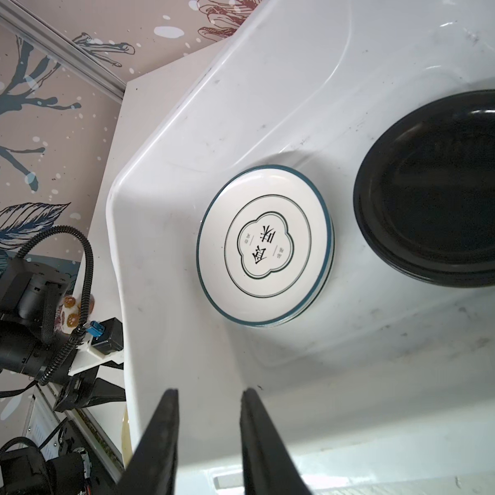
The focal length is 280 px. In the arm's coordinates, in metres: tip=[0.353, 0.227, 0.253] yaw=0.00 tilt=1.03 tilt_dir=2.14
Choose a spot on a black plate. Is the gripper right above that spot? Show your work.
Black plate: at (474, 189)
Spot straight below the gripper: (371, 365)
Gap right in the image ~ 0.103 m
Gap up in the image ~ 0.130 m
Image right, in the arm's axes = (cos(yaw), sin(yaw)) = (cos(0.00), sin(0.00)) = (1.000, 0.000)
Image up, in the arm's axes = (-sin(yaw), cos(yaw)) = (0.000, 1.000)
Move = gap right * image right + gap up * image up = 0.103 * (1.000, 0.000) + 0.130 * (0.000, 1.000) = (0.103, 0.130) m
Target = tip + move = (0.353, 0.227) + (0.103, 0.130) = (0.456, 0.357) m
Distance to move = sqrt(0.103**2 + 0.130**2) = 0.166 m
Lined up (within 0.02 m)? 0.166 >= 0.02, so no
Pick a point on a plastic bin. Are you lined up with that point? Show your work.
Plastic bin: at (286, 107)
Spot straight below the gripper: (371, 365)
Gap right in the image ~ -0.030 m
Gap up in the image ~ 0.262 m
Image right, in the arm's axes = (cos(yaw), sin(yaw)) = (cos(0.00), sin(0.00)) = (1.000, 0.000)
Image up, in the arm's axes = (-sin(yaw), cos(yaw)) = (0.000, 1.000)
Move = gap right * image right + gap up * image up = -0.030 * (1.000, 0.000) + 0.262 * (0.000, 1.000) = (-0.030, 0.262) m
Target = tip + move = (0.353, 0.227) + (-0.030, 0.262) = (0.323, 0.489) m
Distance to move = sqrt((-0.030)**2 + 0.262**2) = 0.264 m
Lined up (within 0.02 m)? 0.264 >= 0.02, so no
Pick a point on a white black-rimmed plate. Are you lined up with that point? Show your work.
White black-rimmed plate: at (264, 244)
Spot straight below the gripper: (371, 365)
Gap right in the image ~ -0.087 m
Gap up in the image ~ 0.124 m
Image right, in the arm's axes = (cos(yaw), sin(yaw)) = (cos(0.00), sin(0.00)) = (1.000, 0.000)
Image up, in the arm's axes = (-sin(yaw), cos(yaw)) = (0.000, 1.000)
Move = gap right * image right + gap up * image up = -0.087 * (1.000, 0.000) + 0.124 * (0.000, 1.000) = (-0.087, 0.124) m
Target = tip + move = (0.353, 0.227) + (-0.087, 0.124) = (0.266, 0.351) m
Distance to move = sqrt((-0.087)**2 + 0.124**2) = 0.151 m
Lined up (within 0.02 m)? 0.151 >= 0.02, so no
